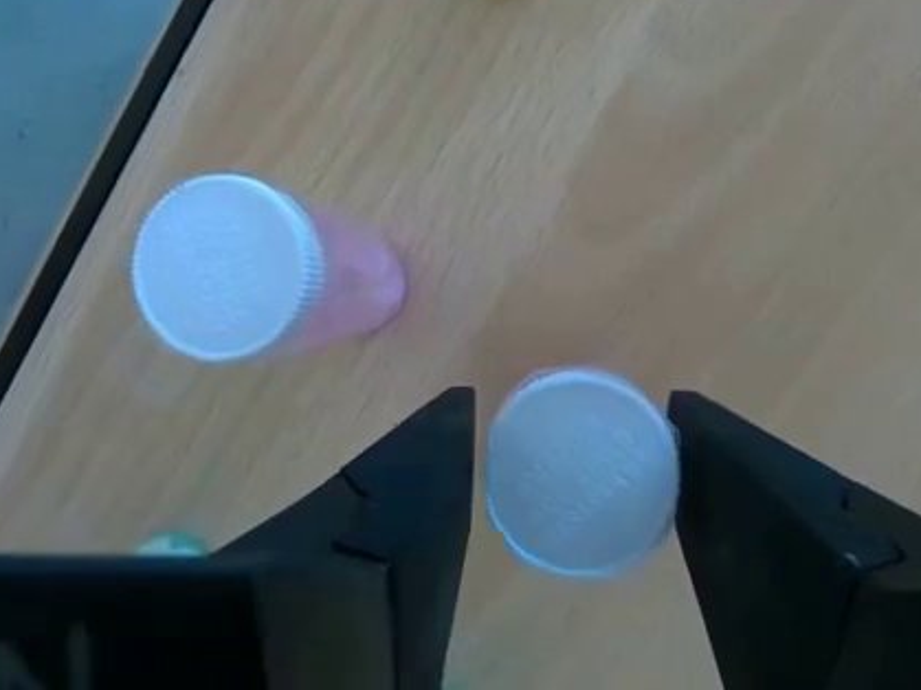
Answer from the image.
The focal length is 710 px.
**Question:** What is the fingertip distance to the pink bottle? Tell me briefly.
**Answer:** About 20 millimetres straight-line.

